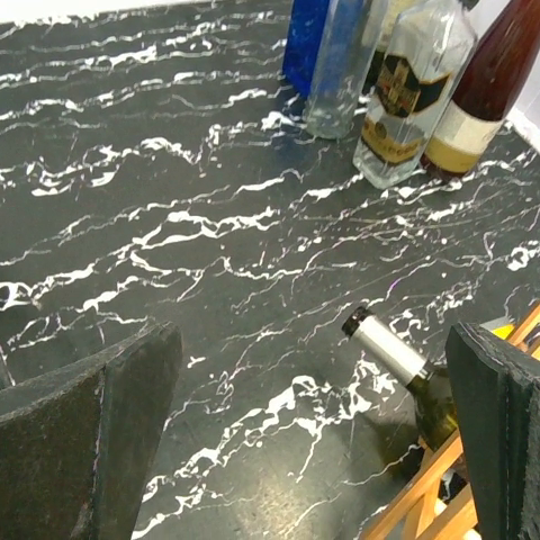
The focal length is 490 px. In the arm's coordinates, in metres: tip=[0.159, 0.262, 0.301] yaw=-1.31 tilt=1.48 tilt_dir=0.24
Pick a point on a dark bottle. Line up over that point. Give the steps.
Dark bottle: at (424, 377)
Spot straight below the gripper: (246, 502)
Offset right in the image ≈ 0.119 m
Offset up in the image ≈ 0.075 m
Image right, in the arm's axes = (cos(yaw), sin(yaw)) = (cos(-1.31), sin(-1.31)) = (0.258, -0.966)
Image up, in the arm's axes = (-sin(yaw), cos(yaw)) = (0.966, 0.258)
Move = offset right · image right + offset up · image up = 0.119 · (0.258, -0.966) + 0.075 · (0.966, 0.258) = (0.103, -0.096) m
Target = tip + move = (0.159, 0.262) + (0.103, -0.096) = (0.262, 0.166) m
Length of the move = √(0.103² + (-0.096)²) = 0.141 m
Lined up before the move (within 0.02 m)? 0.141 ≥ 0.02, so no
